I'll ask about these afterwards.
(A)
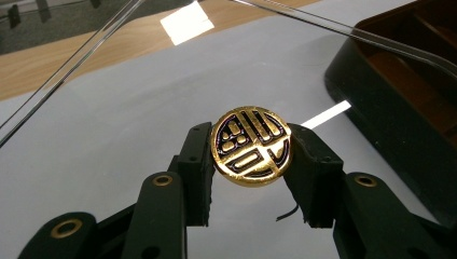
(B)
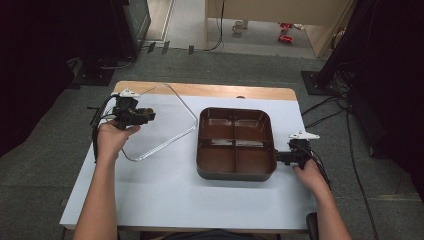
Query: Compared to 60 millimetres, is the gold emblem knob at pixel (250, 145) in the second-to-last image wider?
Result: Nope
